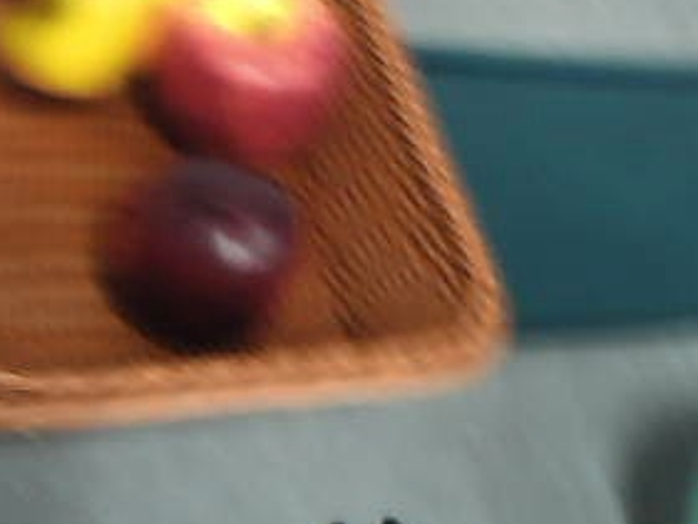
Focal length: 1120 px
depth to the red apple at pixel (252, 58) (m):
0.392
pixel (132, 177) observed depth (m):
0.425
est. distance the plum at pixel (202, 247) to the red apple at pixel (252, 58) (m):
0.079
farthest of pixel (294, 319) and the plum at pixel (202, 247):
pixel (294, 319)
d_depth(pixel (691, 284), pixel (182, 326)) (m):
0.138
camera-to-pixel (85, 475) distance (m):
0.362
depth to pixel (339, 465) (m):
0.395
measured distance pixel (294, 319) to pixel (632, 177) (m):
0.207
